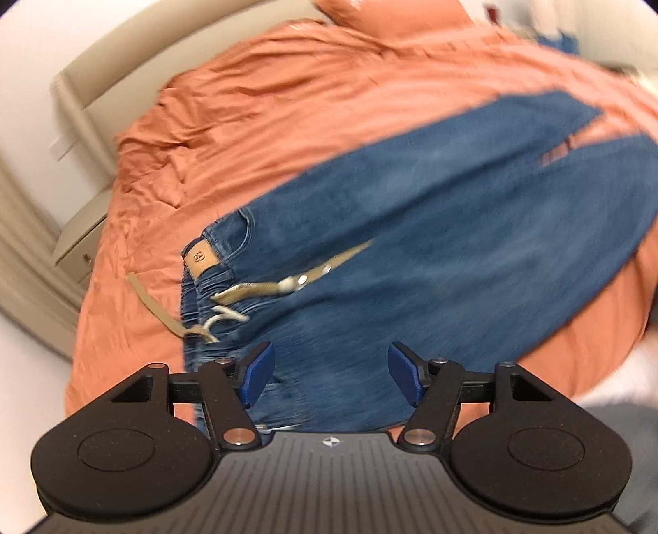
Q: How far is point [146, 268] from where the picture was taken (centimeters)?
A: Maybe 47.3 centimetres.
Q: How much farther away does point [113, 211] sit than the jeans near [412, 246] (centimeters)?
A: 45.9 centimetres.
Q: Tell me how far it is between the jeans near [412, 246] and the drawstring near [262, 290]. I need it in centimeters.
A: About 17.7 centimetres, straight-line.
Q: In the actual world, point [487, 394] is how far from point [215, 457] (centimeters)?
A: Best guess: 8.5 centimetres.
Q: Measure how far point [113, 211] and point [110, 438] are from each other. I need it in centimeters.
A: I get 100.4 centimetres.
Q: Let me know whether point [252, 284] is farther from the camera than 70 centimetres.
A: No
Q: What's the z-distance of the drawstring near [262, 290] from the camera (centimeters)?
A: I'd estimate 34.7 centimetres.
